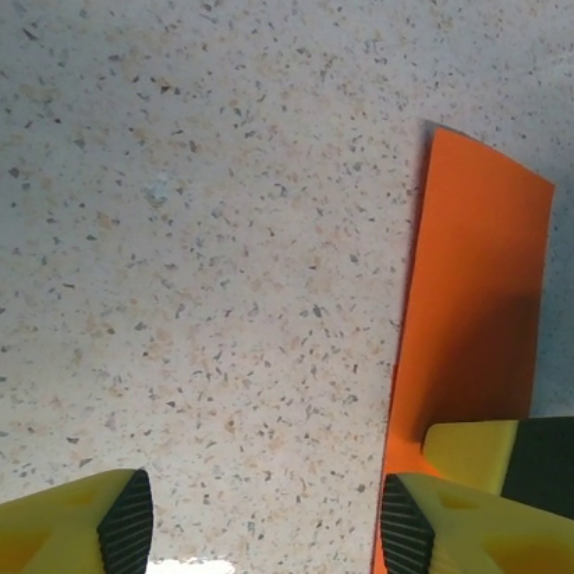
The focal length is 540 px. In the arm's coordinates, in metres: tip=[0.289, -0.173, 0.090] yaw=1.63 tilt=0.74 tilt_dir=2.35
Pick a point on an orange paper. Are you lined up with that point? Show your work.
Orange paper: pixel (464, 368)
Going straight down, the gripper lands at: (113, 409)
Gap right in the image ≈ 0.160 m
Gap up in the image ≈ 0.001 m
Image right, in the arm's axes = (cos(yaw), sin(yaw)) = (cos(1.63), sin(1.63)) = (-0.059, 0.998)
Image up, in the arm's axes = (-sin(yaw), cos(yaw)) = (-0.998, -0.059)
Move = gap right · image right + gap up · image up = 0.160 · (-0.059, 0.998) + 0.001 · (-0.998, -0.059) = (-0.010, 0.160) m
Target = tip + move = (0.289, -0.173) + (-0.010, 0.160) = (0.279, -0.013) m
Distance to move = √((-0.010)² + 0.160²) = 0.160 m
Lined up (within 0.02 m)? 0.160 ≥ 0.02, so no
